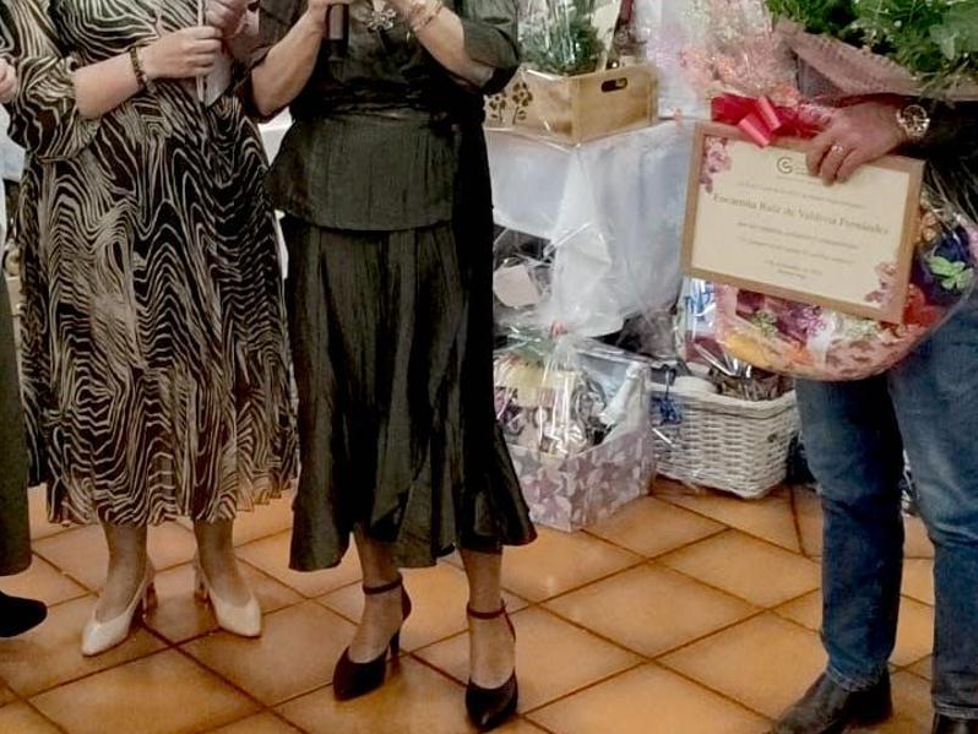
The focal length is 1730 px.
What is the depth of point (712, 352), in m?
3.523
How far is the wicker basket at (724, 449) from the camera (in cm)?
348.6
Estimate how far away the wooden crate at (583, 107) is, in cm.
343.8
